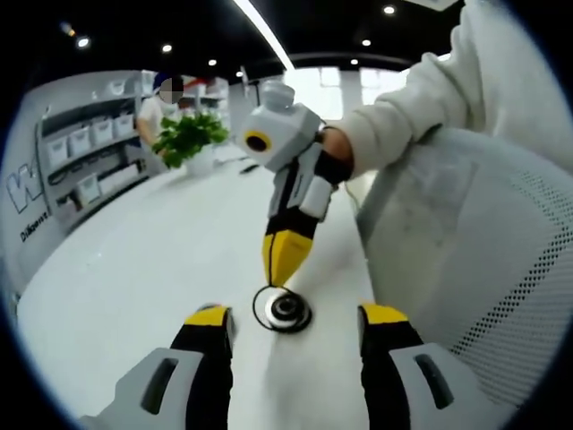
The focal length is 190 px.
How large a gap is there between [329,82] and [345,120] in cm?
536.7

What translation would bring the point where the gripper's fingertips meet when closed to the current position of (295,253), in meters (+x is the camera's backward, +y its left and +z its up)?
(-0.038, 0.000, 0.032)

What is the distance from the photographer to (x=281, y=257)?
0.496 feet

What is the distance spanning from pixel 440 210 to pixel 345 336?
17.4cm

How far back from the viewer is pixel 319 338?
0.149 m

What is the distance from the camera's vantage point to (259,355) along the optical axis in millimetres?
138

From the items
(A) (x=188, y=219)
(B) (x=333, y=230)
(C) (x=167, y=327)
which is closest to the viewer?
(C) (x=167, y=327)

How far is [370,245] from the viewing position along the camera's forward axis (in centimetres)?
29.5

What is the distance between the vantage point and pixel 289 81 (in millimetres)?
4174

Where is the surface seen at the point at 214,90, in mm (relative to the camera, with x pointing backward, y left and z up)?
(-3229, 1698, 2882)

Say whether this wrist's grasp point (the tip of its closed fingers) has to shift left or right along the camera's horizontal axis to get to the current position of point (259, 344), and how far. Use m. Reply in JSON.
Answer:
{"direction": "left", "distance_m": 0.033}

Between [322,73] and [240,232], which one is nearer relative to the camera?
[240,232]

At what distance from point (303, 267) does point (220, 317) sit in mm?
158

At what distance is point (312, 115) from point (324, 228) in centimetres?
18.6

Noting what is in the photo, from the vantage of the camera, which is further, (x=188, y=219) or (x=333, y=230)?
(x=188, y=219)

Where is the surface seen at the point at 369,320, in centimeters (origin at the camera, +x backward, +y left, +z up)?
(-8.5, -4.1, -5.3)

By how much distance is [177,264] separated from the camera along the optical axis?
25.7 cm

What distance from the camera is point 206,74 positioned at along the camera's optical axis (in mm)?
2998

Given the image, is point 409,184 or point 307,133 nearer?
point 307,133

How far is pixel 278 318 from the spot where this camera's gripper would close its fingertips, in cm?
5.3

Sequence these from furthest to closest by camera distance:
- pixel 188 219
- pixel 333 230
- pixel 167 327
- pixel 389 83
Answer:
1. pixel 389 83
2. pixel 188 219
3. pixel 333 230
4. pixel 167 327

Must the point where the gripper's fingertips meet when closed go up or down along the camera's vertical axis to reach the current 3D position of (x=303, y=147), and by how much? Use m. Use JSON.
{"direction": "up", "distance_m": 0.130}

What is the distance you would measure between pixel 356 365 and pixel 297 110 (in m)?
0.240

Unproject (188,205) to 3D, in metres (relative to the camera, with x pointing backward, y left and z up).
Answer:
(-0.474, 0.286, 0.041)

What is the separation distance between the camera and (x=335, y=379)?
0.364 ft

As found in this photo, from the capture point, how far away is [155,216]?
445 mm

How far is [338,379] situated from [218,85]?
4872 millimetres
